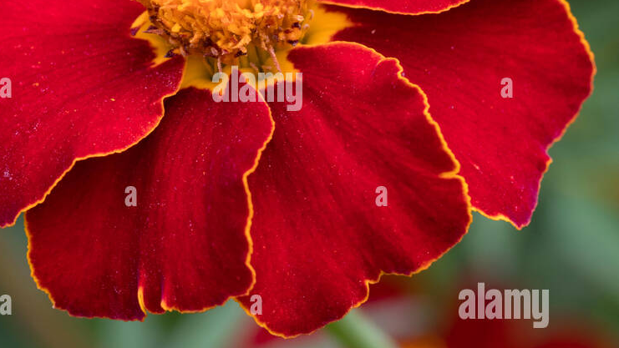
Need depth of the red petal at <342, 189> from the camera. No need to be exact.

about 11 cm

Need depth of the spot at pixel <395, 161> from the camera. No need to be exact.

about 11 cm

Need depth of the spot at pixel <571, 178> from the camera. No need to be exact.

about 19 cm

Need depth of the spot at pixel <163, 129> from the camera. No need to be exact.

about 12 cm

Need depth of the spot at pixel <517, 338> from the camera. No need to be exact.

about 21 cm

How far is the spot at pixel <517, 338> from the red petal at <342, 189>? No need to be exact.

about 10 cm

